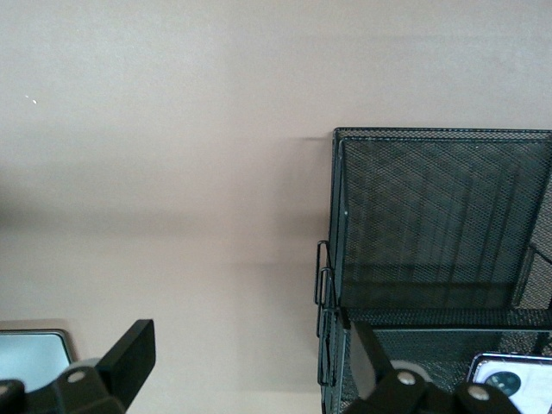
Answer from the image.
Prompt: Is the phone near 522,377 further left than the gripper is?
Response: no

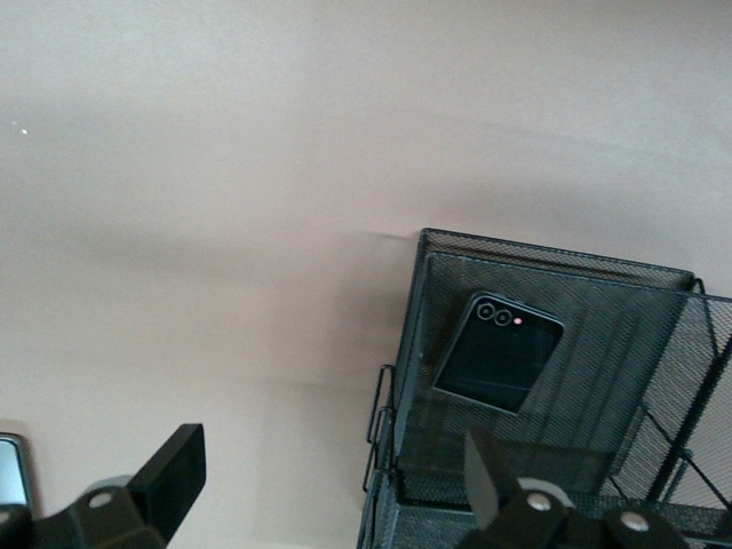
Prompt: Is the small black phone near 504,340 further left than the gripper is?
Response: no

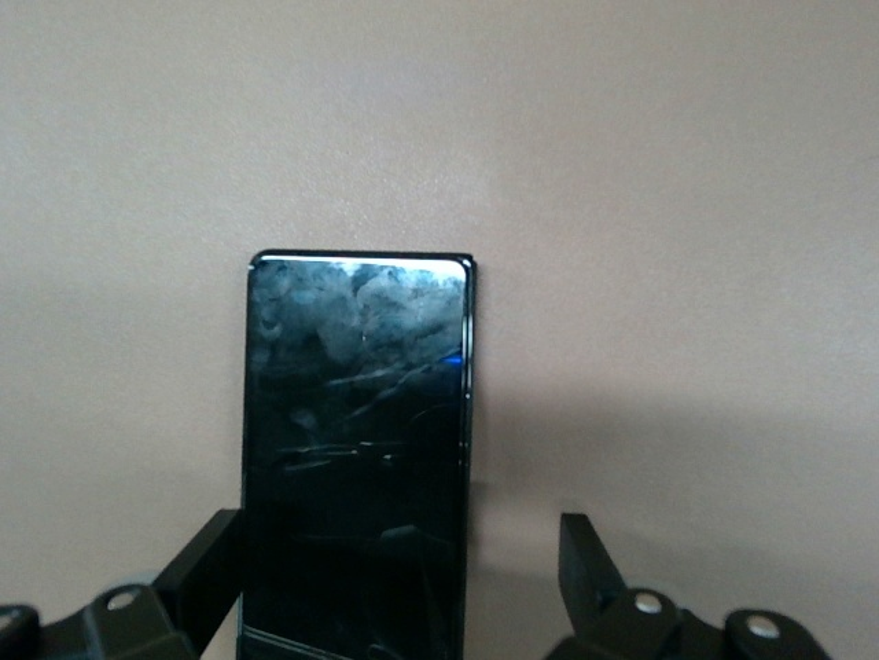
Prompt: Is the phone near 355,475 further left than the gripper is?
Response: yes

